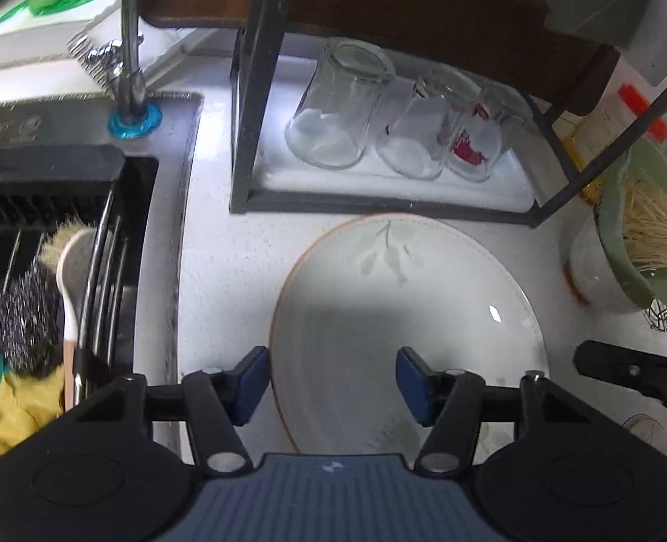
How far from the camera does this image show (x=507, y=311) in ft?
0.74

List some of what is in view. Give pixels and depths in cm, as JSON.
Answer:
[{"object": "sink", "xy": [44, 238], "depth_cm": 21.4}, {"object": "white shallow bowl", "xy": [408, 305], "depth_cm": 23.4}, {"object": "black dish rack", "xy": [243, 126], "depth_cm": 15.9}]

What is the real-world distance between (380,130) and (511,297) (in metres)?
0.16

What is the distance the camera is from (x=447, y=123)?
10.56 inches

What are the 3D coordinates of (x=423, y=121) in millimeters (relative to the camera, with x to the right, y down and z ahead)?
(71, -119, 266)

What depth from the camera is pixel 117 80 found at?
0.20 meters

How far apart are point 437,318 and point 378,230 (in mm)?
73

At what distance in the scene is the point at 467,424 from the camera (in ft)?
0.24

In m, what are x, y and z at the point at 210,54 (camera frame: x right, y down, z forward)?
(-0.117, -0.206, 0.287)

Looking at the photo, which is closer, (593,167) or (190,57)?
(593,167)

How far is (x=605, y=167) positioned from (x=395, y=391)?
251 millimetres

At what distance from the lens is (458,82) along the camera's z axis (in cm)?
24.1

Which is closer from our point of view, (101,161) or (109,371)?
(109,371)

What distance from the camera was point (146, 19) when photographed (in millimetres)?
171

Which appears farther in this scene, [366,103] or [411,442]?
[366,103]

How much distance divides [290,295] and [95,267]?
130mm

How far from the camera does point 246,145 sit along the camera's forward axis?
0.17 metres

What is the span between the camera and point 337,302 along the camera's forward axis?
0.21 meters
